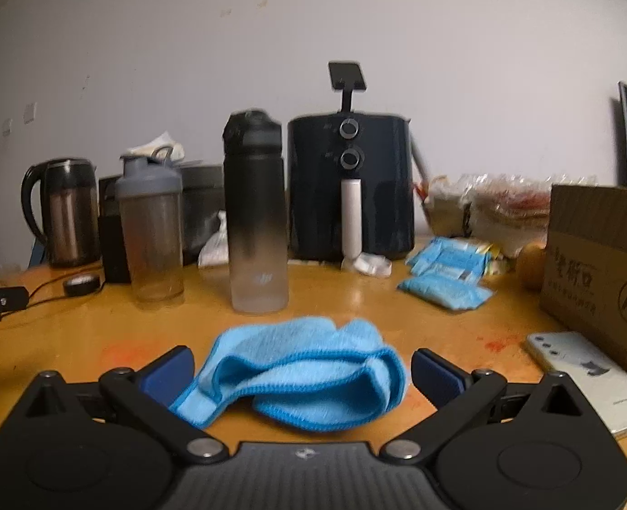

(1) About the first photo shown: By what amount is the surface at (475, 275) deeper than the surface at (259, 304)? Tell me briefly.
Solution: Estimated 61 millimetres.
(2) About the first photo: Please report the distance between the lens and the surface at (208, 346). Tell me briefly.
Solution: It's roughly 320 millimetres from the lens.
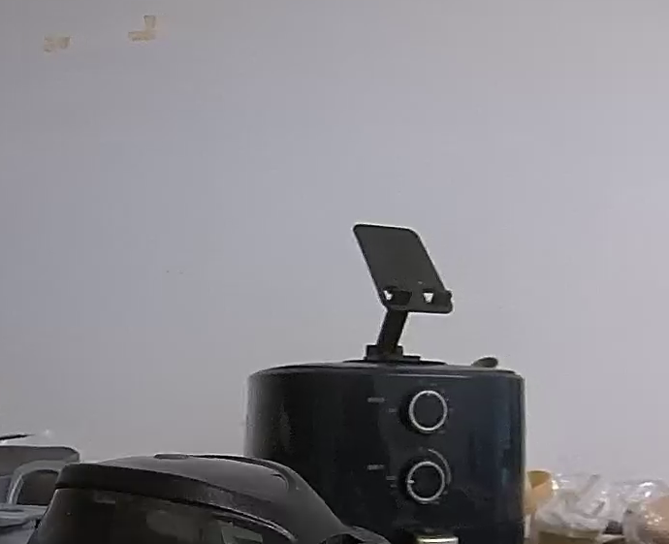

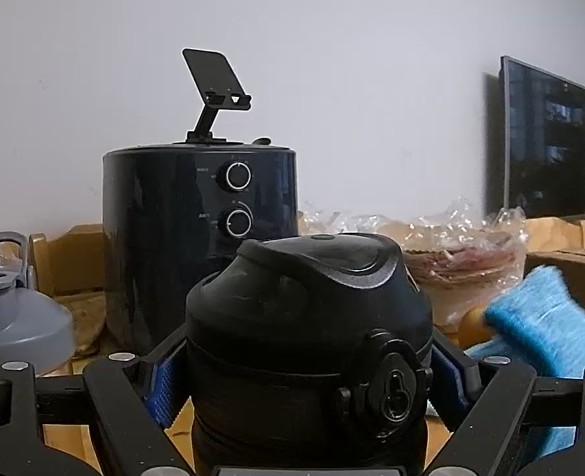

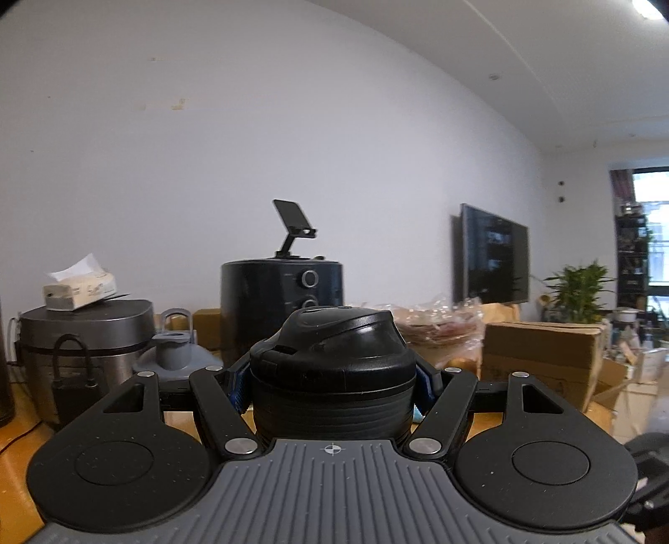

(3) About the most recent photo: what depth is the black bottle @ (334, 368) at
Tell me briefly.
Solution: That's 96 millimetres.
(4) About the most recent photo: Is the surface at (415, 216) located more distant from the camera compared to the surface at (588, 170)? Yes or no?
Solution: no
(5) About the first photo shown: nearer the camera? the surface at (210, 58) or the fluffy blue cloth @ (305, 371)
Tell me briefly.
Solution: The fluffy blue cloth @ (305, 371), it seems.
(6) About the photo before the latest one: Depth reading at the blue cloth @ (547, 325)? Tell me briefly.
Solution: I'd say 139 millimetres.
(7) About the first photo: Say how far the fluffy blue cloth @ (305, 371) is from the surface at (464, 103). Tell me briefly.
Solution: approx 1071 millimetres
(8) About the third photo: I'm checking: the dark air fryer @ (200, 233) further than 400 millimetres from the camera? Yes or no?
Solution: yes
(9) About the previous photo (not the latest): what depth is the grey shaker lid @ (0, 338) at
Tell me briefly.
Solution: It's 227 millimetres away.
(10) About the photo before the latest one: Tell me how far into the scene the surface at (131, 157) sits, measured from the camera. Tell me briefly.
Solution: Estimated at 568 millimetres.
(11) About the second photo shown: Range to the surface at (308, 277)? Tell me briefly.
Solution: That's 1046 millimetres.
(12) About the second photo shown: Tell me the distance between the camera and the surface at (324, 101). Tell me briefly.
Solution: 1100 millimetres, roughly.
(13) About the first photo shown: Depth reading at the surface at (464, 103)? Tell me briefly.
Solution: I'd say 952 millimetres.
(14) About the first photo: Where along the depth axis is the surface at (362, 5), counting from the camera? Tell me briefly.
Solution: It's roughly 906 millimetres from the lens.
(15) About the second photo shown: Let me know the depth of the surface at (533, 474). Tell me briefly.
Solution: Somewhere near 863 millimetres.
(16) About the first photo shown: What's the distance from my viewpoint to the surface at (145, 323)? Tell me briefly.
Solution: About 372 millimetres.
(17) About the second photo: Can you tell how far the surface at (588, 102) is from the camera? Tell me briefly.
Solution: Estimated at 1204 millimetres.
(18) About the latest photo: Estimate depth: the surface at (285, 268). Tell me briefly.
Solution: 590 millimetres or so.
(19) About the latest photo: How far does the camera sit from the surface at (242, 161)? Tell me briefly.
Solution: The camera is 970 millimetres from the surface at (242, 161).
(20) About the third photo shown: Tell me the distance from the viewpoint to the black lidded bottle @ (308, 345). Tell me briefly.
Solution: The black lidded bottle @ (308, 345) sits about 99 millimetres away.
